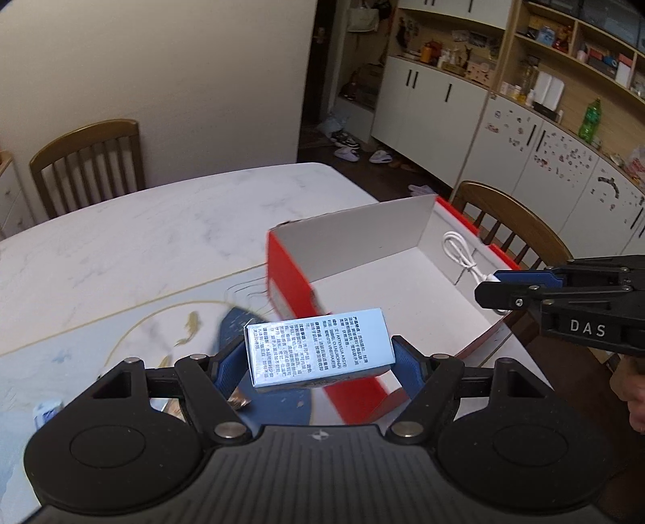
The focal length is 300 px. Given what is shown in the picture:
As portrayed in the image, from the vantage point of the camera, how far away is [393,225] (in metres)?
0.438

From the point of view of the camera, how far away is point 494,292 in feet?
0.569

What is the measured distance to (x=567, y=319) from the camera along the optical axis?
0.111 metres

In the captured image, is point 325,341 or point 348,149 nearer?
point 325,341

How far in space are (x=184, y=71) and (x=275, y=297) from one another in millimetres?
1045

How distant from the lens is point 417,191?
7.358 ft

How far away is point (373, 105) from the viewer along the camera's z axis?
2.448 m

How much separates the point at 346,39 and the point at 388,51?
0.673 m

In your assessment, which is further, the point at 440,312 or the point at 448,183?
the point at 448,183

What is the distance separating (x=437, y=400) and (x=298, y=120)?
1464 mm

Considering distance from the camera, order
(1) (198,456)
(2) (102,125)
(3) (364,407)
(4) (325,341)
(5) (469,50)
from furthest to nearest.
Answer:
1. (5) (469,50)
2. (2) (102,125)
3. (3) (364,407)
4. (4) (325,341)
5. (1) (198,456)

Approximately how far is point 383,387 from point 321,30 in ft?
10.812

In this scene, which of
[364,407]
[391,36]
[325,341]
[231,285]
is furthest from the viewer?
[391,36]

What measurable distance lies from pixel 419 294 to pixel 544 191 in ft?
5.400

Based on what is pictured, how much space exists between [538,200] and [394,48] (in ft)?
5.686

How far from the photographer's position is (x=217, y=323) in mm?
355

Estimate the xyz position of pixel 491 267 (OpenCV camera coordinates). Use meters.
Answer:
(0.249, -0.001, 0.385)

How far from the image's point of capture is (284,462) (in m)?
0.049

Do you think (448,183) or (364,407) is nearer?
(364,407)

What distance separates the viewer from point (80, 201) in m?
0.892

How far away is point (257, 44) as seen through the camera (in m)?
0.950

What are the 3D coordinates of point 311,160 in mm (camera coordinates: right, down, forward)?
(-70, -925, 2478)

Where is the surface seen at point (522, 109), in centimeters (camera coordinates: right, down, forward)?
(124.8, -97.4, 134.6)
